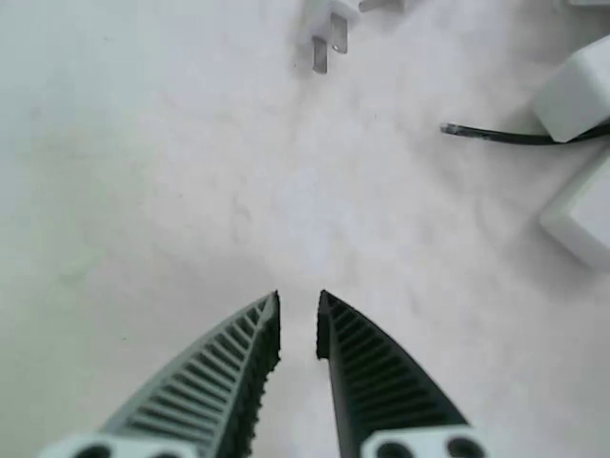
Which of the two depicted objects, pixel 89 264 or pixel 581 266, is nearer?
pixel 581 266

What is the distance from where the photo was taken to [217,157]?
168 mm

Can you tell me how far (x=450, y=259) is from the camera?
0.504 feet

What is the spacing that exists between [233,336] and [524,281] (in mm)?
102

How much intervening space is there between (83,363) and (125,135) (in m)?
0.09

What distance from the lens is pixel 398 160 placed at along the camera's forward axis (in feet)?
0.52

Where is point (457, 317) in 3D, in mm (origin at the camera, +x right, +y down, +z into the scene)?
(53, 29, 152)

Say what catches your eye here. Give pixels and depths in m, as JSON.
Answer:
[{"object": "table", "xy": [144, 191], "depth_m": 0.172}, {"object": "loose two-prong plug", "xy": [324, 39], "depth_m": 0.162}]

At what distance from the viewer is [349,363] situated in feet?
0.34

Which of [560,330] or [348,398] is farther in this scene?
[560,330]

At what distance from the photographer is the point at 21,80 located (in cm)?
18.2

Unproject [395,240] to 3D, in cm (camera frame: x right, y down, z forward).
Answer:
(3.2, 0.2, 15.7)

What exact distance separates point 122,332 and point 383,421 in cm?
12.2

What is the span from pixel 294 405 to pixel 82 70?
15.9cm

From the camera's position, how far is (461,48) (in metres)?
0.16

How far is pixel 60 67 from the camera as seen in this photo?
180mm

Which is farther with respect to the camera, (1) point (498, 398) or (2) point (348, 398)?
(1) point (498, 398)

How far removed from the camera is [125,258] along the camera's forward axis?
0.17 m
